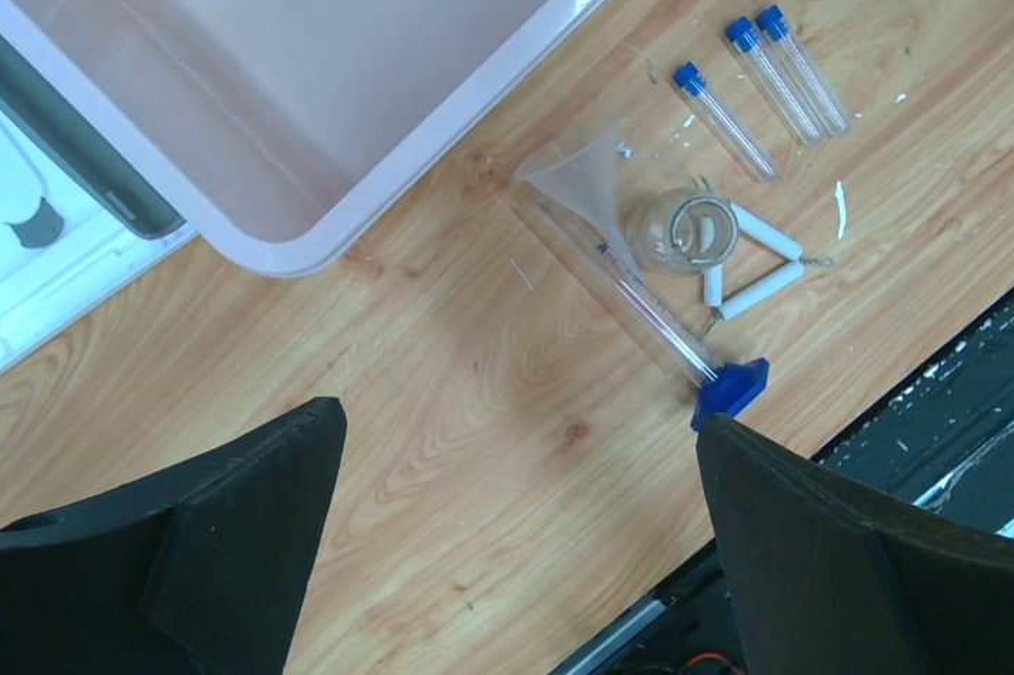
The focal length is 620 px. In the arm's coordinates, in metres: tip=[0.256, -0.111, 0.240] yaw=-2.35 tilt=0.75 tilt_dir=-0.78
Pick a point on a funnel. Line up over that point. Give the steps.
Funnel: pixel (566, 169)
Going straight down, the gripper lands at: (521, 322)
Gap right in the picture ≈ 0.021 m
Gap up in the picture ≈ 0.084 m
Picture right, in the arm's axes = (cos(yaw), sin(yaw)) = (cos(-2.35), sin(-2.35)) = (-0.703, -0.711)
Picture up, in the arm's axes = (-sin(yaw), cos(yaw)) = (0.711, -0.703)
Move = gap right * picture right + gap up * picture up = 0.021 * (-0.703, -0.711) + 0.084 * (0.711, -0.703) = (0.045, -0.074) m
Target = tip + move = (0.256, -0.111) + (0.045, -0.074) = (0.301, -0.185) m
Distance to move = sqrt(0.045^2 + (-0.074)^2) = 0.087 m
Lined up to begin with (within 0.02 m)? 0.087 >= 0.02, so no
